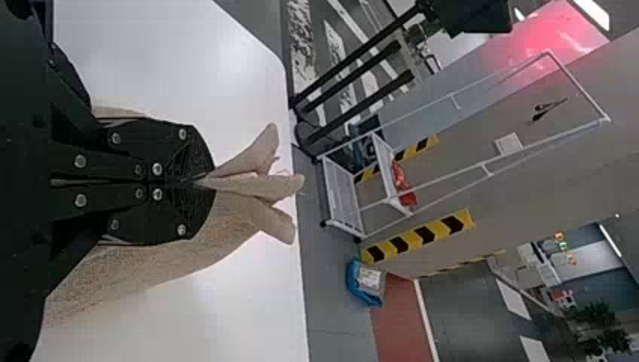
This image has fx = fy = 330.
1. The point at (320,294) is how far from the camera, in m? Answer in a sentence.
Looking through the camera, the point at (320,294) is about 1.84 m away.
2. I want to know how far the point at (419,98) is from the camera. Measure in m. Answer in a sentence.
Looking through the camera, the point at (419,98) is about 2.58 m away.
3. which is deeper the point at (588,252) or the point at (580,195)
Answer in a sentence.
For the point at (588,252) versus the point at (580,195), the deeper object is the point at (588,252).
4. Relative to the camera, is the point at (79,305) nearer than the point at (458,151)?
Yes
5. Tell me the distance from the camera to the point at (602,192). Measure in m. Answer in a sentence.
The distance between the lens and the point at (602,192) is 1.86 m.
6. I need the actual distance from the point at (580,195) to the point at (602,192), not the on-screen one. Measure in m. Answer in a sentence.
As the crow flies, the point at (580,195) to the point at (602,192) is 0.13 m.
7. Find the distance between the point at (458,151) and the point at (79,305). Measure in m. Answer in a sentence.
The Euclidean distance from the point at (458,151) to the point at (79,305) measures 2.23 m.
8. If you measured straight from the point at (320,294) to the point at (419,98) with a ruler, what would you get, in m? Answer in a sentence.
The distance of the point at (320,294) from the point at (419,98) is about 1.67 m.
